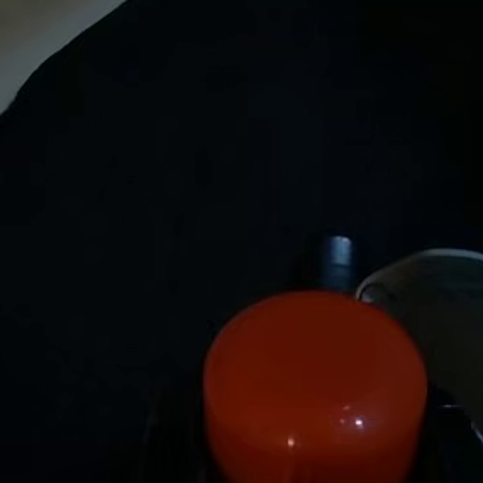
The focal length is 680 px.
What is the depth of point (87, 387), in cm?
54.4
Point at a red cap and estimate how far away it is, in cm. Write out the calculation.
Position in the image: (317, 383)
Edges: (209, 434), (417, 434)
Span in pixels = 417 - 209 = 208 px
True span ≈ 2.3 cm
Distance from the camera = focal length × true span / span in pixels = 680 × 2.3 / 208 = 7.5 cm
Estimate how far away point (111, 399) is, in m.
0.547
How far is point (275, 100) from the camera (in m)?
0.530
